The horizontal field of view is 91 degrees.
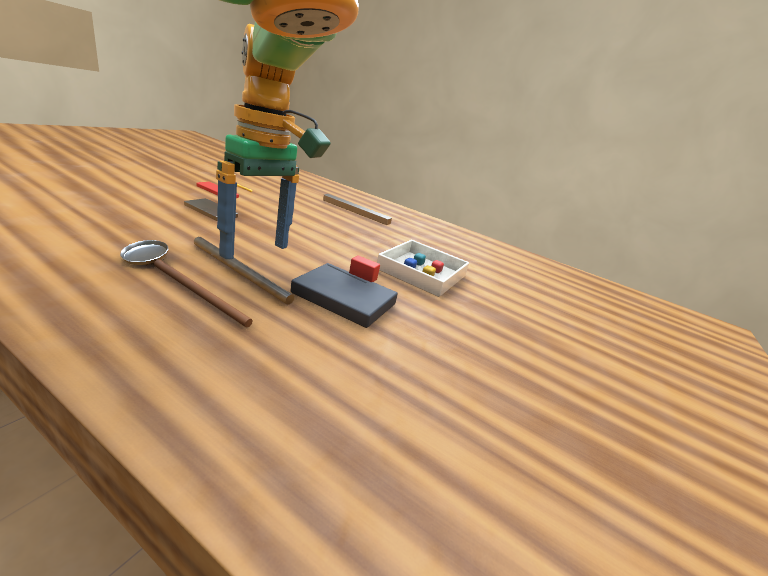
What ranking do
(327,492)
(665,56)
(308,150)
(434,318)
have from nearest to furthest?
(327,492), (308,150), (434,318), (665,56)

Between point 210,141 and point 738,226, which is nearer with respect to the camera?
point 210,141

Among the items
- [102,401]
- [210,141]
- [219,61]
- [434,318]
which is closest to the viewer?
[102,401]

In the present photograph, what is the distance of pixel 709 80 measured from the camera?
182.4 cm

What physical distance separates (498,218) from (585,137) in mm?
672

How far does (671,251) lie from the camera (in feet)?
6.910

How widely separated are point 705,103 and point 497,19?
1189 mm

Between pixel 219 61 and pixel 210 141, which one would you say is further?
pixel 219 61

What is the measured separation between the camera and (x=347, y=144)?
2.971 meters

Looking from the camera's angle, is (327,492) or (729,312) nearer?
(327,492)

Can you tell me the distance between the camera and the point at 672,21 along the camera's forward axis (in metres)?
1.829

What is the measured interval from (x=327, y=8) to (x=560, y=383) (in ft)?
1.516

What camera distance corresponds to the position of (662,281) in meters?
2.171

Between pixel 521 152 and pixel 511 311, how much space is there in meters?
2.039

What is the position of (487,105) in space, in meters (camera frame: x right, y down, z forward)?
(0.653, -1.152, 2.365)

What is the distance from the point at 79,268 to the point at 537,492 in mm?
588

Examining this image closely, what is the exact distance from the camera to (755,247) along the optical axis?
6.304 feet

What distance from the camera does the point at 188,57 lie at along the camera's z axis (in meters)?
2.354

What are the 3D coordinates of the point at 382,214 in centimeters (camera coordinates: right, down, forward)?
(-0.4, -18.0, 91.7)

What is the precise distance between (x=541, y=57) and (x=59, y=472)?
2779 millimetres

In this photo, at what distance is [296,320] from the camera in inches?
18.93

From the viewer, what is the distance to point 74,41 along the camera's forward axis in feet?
6.153

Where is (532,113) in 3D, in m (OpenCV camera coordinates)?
(0.892, -1.048, 2.251)
